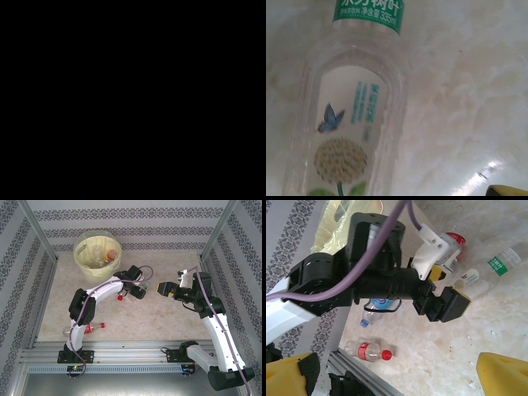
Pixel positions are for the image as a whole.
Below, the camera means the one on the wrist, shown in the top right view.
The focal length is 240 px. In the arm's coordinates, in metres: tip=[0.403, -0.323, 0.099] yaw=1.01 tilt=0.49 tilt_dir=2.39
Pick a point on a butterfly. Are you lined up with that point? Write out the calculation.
Butterfly: at (331, 119)
Spot straight below the gripper: (369, 181)
Offset right in the image: about -0.017 m
Offset up in the image: about 0.029 m
Image right, in the arm's axes = (cos(yaw), sin(yaw)) = (cos(1.01), sin(1.01)) = (0.532, 0.847)
Image up, in the arm's axes = (-sin(yaw), cos(yaw)) = (-0.847, 0.532)
Move = offset right * image right + offset up * image up = -0.017 * (0.532, 0.847) + 0.029 * (-0.847, 0.532) = (-0.034, 0.001) m
Goal = tip + move = (0.403, -0.323) + (-0.034, 0.001) = (0.369, -0.322) m
Distance to move = sqrt((-0.034)^2 + 0.001^2) = 0.034 m
Lined up (within 0.02 m)? 0.034 >= 0.02, so no
